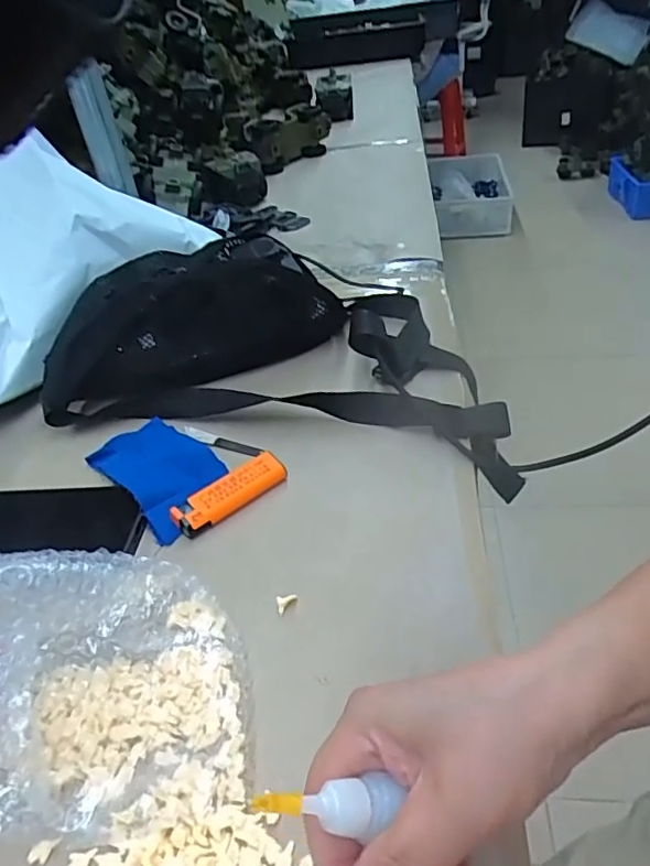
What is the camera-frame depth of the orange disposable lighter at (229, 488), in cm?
41.7
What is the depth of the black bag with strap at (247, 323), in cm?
51.7
